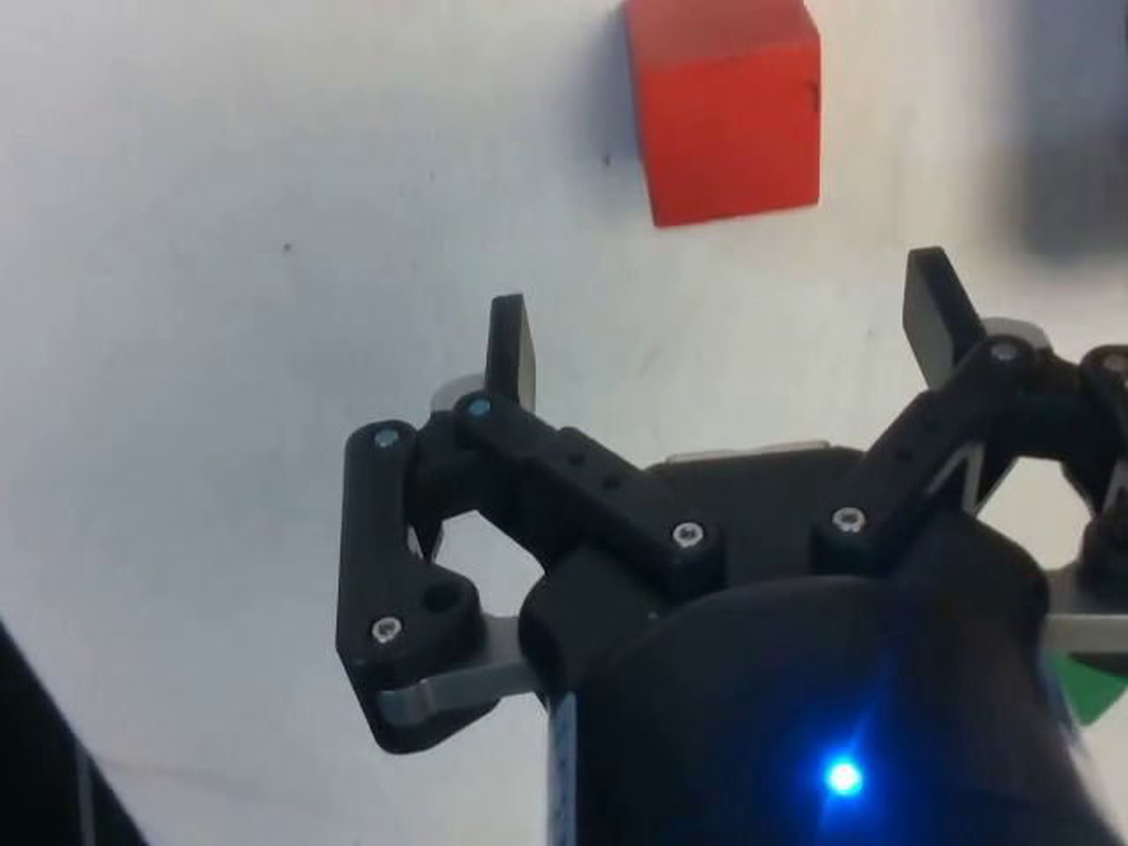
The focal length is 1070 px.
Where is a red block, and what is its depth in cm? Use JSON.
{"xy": [727, 69], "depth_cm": 27.9}
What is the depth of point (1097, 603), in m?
0.140
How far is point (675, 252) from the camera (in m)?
0.375
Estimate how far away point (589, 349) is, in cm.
40.2
